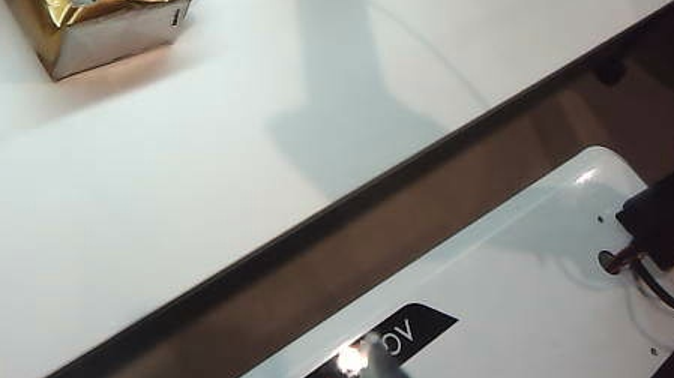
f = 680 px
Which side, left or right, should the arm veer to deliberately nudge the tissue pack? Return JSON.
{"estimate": "left"}
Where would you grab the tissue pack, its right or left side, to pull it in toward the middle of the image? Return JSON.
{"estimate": "right"}
